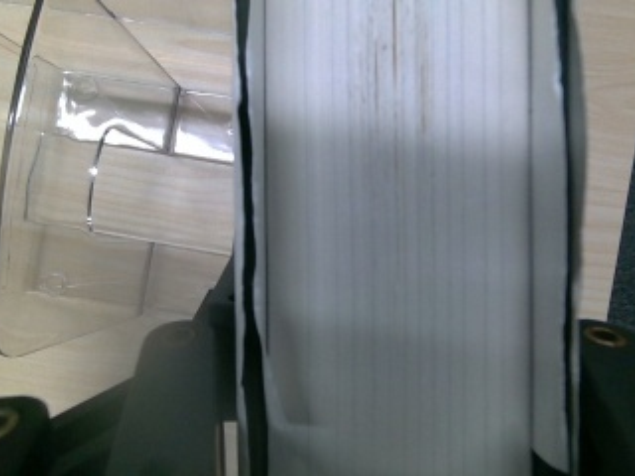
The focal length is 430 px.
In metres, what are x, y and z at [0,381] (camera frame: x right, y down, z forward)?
(-0.200, 0.091, 0.274)

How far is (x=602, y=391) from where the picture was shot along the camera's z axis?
0.195 ft

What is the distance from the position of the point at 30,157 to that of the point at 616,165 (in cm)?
36.5

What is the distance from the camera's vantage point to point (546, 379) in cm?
6.1

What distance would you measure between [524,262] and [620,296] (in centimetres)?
114.3

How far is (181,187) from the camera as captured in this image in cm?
26.8

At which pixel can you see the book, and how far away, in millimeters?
[401, 227], 63 millimeters

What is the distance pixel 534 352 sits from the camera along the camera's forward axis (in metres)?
0.062

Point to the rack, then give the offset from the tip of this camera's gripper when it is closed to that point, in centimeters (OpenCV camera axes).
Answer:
[92,209], offset (-15.1, -2.4, 15.9)

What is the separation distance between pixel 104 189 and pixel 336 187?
24.9cm

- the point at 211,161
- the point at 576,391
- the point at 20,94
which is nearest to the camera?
the point at 576,391

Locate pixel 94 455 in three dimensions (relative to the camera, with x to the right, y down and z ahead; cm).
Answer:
(-3.1, 3.0, 6.0)

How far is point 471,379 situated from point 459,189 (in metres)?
0.028

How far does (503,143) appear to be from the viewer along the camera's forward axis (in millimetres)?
61

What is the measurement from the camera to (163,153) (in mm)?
269

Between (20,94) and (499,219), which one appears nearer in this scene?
(499,219)

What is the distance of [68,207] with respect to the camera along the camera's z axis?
27.1 cm

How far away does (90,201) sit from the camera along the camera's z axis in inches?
10.60
